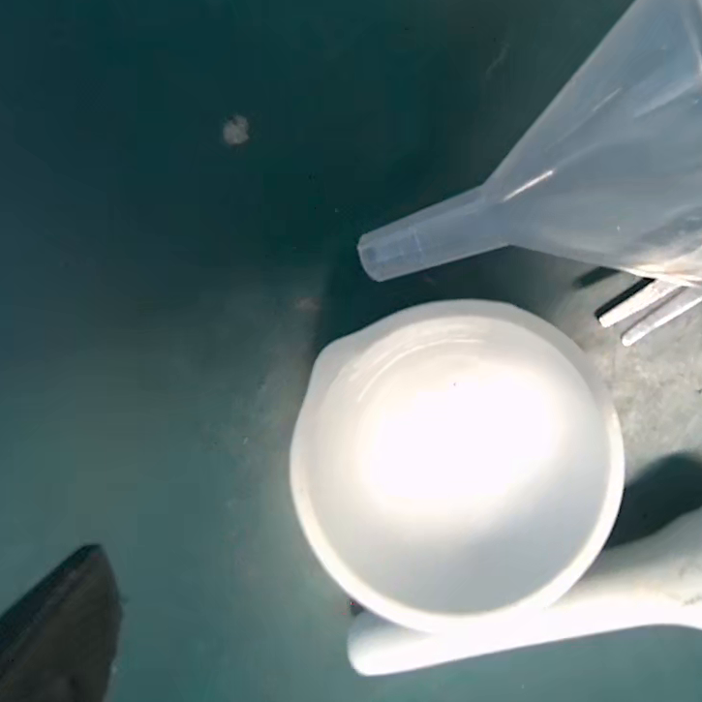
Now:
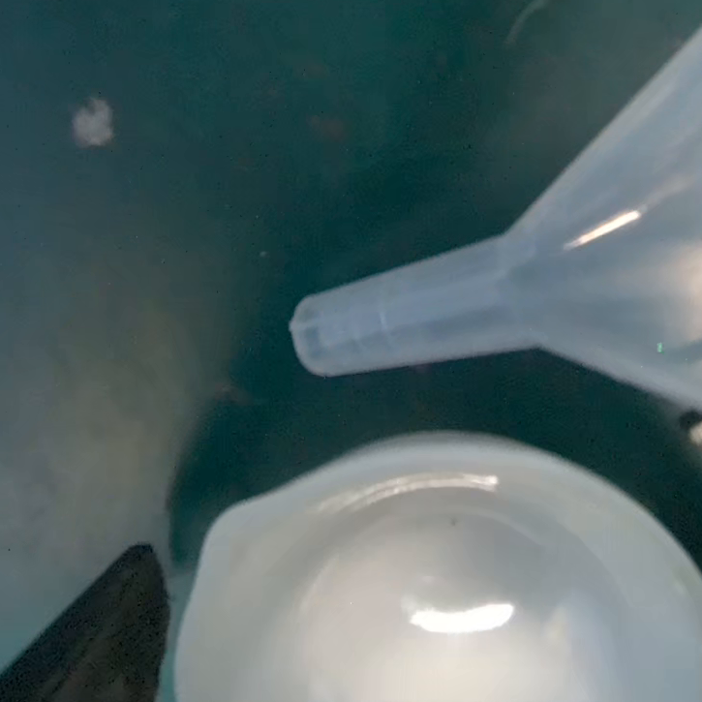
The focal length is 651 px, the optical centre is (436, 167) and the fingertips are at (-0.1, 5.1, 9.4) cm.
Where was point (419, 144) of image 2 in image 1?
[432, 142]
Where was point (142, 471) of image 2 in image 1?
[274, 346]
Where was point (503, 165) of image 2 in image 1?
[480, 152]
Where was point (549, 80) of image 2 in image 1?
[506, 101]
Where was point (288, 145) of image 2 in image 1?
[354, 144]
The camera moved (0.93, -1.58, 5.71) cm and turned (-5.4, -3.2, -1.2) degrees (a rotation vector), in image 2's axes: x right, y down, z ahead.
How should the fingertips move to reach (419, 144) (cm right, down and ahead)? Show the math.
In image 1: (432, 142)
Lens distortion: small
Corrected for the turn = (432, 142) rotated by (5.4, 3.2, 1.2) degrees = (470, 80)
Disparity in y = 80 - 144 = -64 px
Pixels from centre = 80 - 167 = -87 px
Depth = (focal length * move down - pixels from centre * move ahead) / disparity = (651 * (-1.58) - (-87) * 5.71) / (-64) = (-1028.58 - (-496.77)) / (-64) = -531.81 / (-64) = 8.3 cm
Right of the camera = (x - centre x) * depth / focal length = (419 - 436) * 8.3 / 651 = -0.2 cm
Down from the camera = (y - centre y) * depth / focal length = (144 - 167) * 8.3 / 651 = -0.3 cm
From the fingertips = (right, down, depth) - fingertips = (-0.2, -0.3, 8.3) - (-0.1, 5.1, 9.4) = (-0.1, -5.4, -1.1) cm
Would the fingertips close on that exact spot? no
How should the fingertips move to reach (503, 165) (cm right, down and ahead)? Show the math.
In image 1: (480, 152)
Lens distortion: small
Corrected for the turn = (480, 152) rotated by (5.4, 3.2, 1.2) degrees = (518, 91)
Disparity in y = 91 - 165 = -74 px
Pixels from centre = 91 - 167 = -76 px
Depth = (focal length * move down - pixels from centre * move ahead) / disparity = (651 * (-1.58) - (-76) * 5.71) / (-74) = (-1028.58 - (-433.96)) / (-74) = -594.62 / (-74) = 8.0 cm
Right of the camera = (x - centre x) * depth / focal length = (503 - 436) * 8.0 / 651 = 0.8 cm
Down from the camera = (y - centre y) * depth / focal length = (165 - 167) * 8.0 / 651 = 0.0 cm
From the fingertips = (right, down, depth) - fingertips = (0.8, 0.0, 8.0) - (-0.1, 5.1, 9.4) = (0.9, -5.1, -1.4) cm
Would the fingertips close on that exact spot? no
